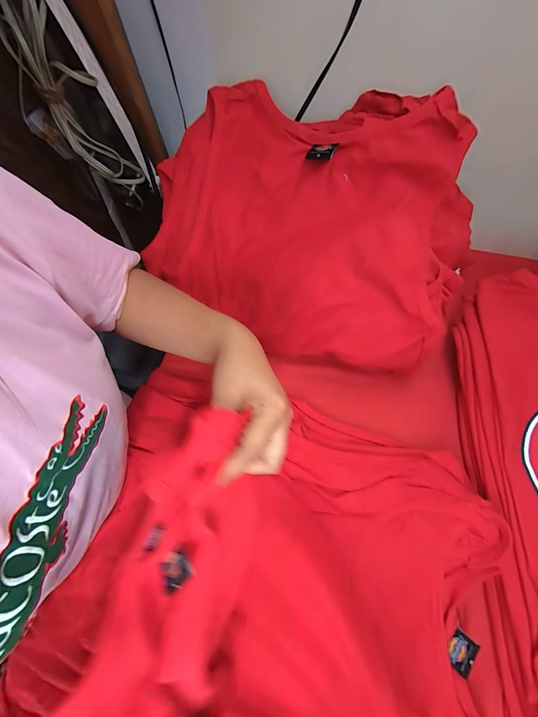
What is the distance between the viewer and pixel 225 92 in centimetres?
45.1

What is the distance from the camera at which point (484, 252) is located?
616mm

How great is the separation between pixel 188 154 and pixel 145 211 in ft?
0.58

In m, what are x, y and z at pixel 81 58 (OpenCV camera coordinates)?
(-0.242, -0.387, 0.364)

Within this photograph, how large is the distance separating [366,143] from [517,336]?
359 millimetres

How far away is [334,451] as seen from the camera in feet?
1.49

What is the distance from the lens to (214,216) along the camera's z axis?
18.20 inches

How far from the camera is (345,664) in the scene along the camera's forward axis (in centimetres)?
29.4

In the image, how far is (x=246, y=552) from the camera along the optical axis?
0.35 metres

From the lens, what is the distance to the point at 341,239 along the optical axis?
418mm

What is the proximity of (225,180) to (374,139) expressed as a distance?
0.23 metres

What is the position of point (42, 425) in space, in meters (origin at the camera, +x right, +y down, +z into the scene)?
(-0.178, 0.053, 0.222)

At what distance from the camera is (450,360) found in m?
0.48

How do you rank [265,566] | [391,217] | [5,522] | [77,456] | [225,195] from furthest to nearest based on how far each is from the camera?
1. [225,195]
2. [391,217]
3. [265,566]
4. [77,456]
5. [5,522]

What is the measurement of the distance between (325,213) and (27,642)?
29.76 inches

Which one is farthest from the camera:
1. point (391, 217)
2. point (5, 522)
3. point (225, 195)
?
point (225, 195)

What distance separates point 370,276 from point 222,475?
33.8 cm

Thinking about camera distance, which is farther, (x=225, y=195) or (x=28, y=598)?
(x=225, y=195)

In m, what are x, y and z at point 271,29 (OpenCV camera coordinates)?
(0.003, -0.441, 0.378)

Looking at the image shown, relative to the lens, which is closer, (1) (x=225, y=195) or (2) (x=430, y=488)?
(2) (x=430, y=488)

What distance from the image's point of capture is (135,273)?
15.22 inches

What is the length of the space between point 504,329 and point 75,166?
2.554ft
